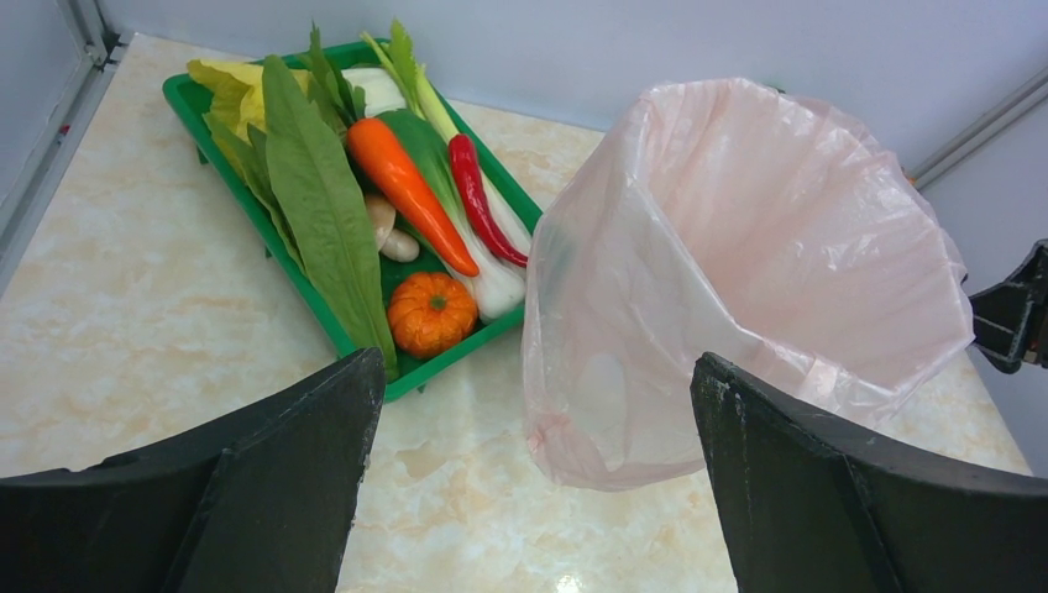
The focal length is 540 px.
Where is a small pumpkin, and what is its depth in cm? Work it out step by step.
Position in the image: (430, 314)
Edge pixels: (393, 338), (465, 287)
Span in the image = sqrt((465 - 393)^2 + (338 - 287)^2) = 88 px
Actual span: about 7.6 cm
Depth = focal length * actual span / span in the image = 540 * 7.6 / 88 = 46.6 cm
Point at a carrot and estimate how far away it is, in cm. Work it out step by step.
Position in the image: (380, 155)
Edge pixels: (356, 121), (462, 274)
Span in the image = sqrt((462 - 356)^2 + (274 - 121)^2) = 186 px
Actual span: about 16.7 cm
Depth = focal length * actual span / span in the image = 540 * 16.7 / 186 = 48.5 cm
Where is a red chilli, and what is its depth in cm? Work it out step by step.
Position in the image: (460, 147)
Edge pixels: (451, 141), (508, 261)
Span in the image = sqrt((508 - 451)^2 + (261 - 141)^2) = 133 px
Actual span: about 12.8 cm
Depth = focal length * actual span / span in the image = 540 * 12.8 / 133 = 52.0 cm
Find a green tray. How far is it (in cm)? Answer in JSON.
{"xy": [187, 95], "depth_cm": 49.3}
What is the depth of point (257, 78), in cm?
46.5
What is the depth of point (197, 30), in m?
0.596
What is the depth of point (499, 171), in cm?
55.6
